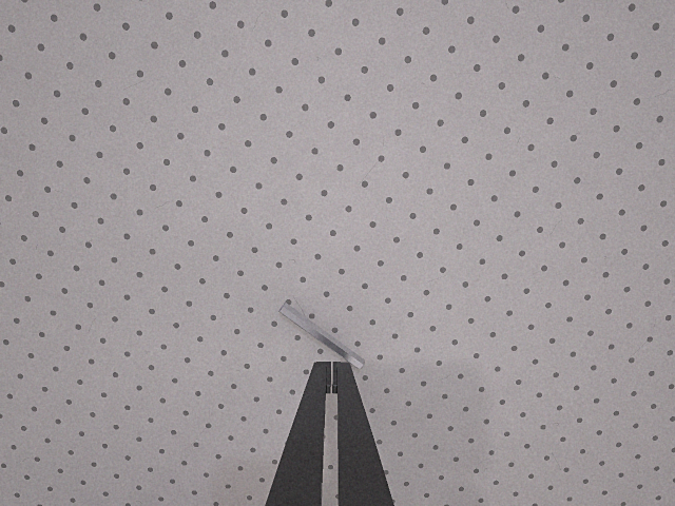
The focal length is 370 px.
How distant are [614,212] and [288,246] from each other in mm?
147

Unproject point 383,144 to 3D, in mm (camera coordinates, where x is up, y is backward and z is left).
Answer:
(47, -159, -20)

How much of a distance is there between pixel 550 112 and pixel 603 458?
175 mm

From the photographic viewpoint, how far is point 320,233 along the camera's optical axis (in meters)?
0.166

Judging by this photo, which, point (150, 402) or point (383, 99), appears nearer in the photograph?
point (383, 99)

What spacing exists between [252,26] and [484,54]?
96 millimetres

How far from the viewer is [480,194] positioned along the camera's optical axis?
16.3cm

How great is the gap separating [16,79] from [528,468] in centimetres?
29.9

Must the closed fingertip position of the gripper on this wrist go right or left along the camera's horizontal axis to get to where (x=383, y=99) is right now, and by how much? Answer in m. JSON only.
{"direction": "right", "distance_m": 0.022}

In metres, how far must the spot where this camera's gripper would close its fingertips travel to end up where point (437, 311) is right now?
0.055

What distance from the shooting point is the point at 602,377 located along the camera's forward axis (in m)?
0.180

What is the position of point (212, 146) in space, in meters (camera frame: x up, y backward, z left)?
(0.046, -0.159, 0.054)

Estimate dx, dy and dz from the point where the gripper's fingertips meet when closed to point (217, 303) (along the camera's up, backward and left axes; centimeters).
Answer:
(2.8, -0.4, 5.4)

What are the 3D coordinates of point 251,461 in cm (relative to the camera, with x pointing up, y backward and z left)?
(-10.7, -18.9, 4.4)

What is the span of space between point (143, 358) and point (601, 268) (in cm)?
22.0

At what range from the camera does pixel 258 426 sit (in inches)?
7.30

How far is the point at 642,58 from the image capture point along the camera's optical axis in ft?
0.498

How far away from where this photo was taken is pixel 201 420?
185mm

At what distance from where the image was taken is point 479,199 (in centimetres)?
16.3

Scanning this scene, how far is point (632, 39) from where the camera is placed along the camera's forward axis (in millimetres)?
150

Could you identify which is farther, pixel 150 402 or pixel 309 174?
pixel 150 402

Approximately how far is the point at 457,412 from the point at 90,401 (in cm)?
18.3

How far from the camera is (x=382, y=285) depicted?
0.171 m

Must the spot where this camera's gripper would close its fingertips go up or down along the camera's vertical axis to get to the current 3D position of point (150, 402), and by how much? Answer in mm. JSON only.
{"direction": "down", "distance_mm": 23}
